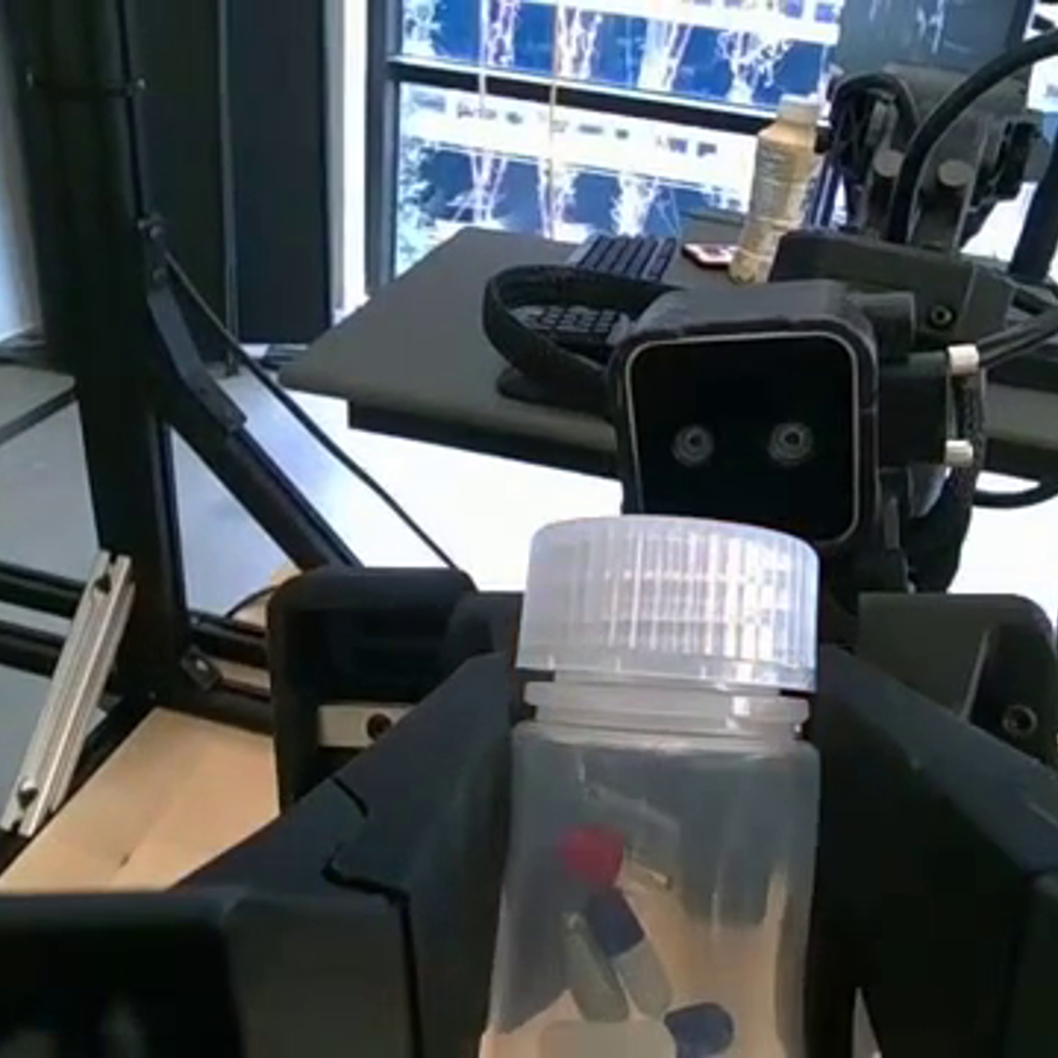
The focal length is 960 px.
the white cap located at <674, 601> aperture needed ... 16 millimeters.
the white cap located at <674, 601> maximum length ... 30 millimeters.
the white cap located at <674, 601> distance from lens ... 92 millimeters.
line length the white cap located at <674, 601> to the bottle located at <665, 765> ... 16 millimeters.
